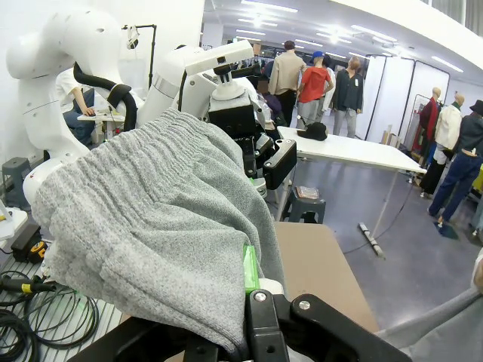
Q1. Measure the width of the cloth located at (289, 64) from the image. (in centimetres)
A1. 39.5 centimetres

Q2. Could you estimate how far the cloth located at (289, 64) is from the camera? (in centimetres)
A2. 377.4 centimetres

